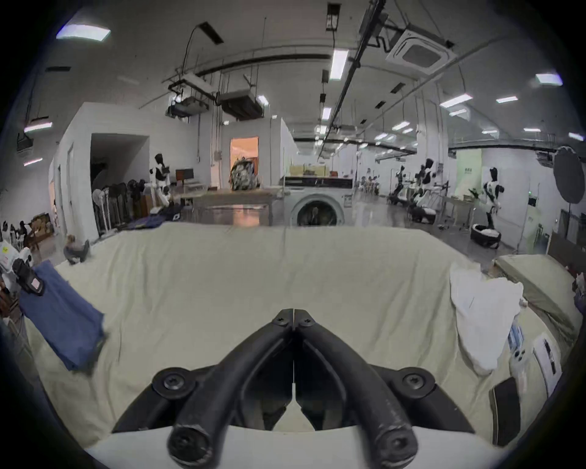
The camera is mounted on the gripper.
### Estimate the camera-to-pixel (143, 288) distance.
~1.2 feet

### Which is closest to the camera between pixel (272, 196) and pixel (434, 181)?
pixel (272, 196)

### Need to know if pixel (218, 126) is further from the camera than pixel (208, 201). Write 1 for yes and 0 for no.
1

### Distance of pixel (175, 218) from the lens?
~10.6 feet

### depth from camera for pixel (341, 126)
~21.8 feet

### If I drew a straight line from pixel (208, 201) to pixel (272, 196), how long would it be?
~1.8 feet

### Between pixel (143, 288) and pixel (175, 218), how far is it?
~11.8 feet

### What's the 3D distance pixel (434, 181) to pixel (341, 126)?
~17.4 feet

